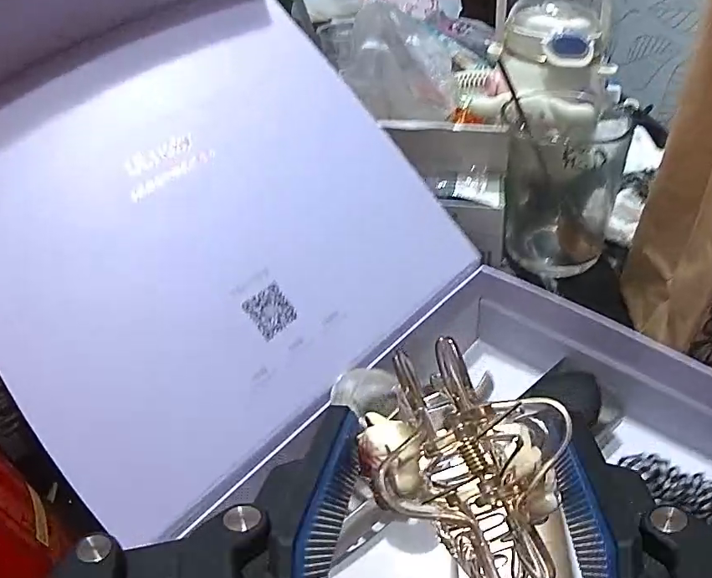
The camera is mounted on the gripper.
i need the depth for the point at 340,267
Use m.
Close to 0.235 m.
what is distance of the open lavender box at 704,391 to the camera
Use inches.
I'd estimate 7.8 in.
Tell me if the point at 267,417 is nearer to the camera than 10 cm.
No.
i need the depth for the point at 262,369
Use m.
That's 0.208 m.
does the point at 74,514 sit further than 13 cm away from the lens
Yes.
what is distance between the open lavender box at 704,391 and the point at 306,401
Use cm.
About 18.4 cm, straight-line.
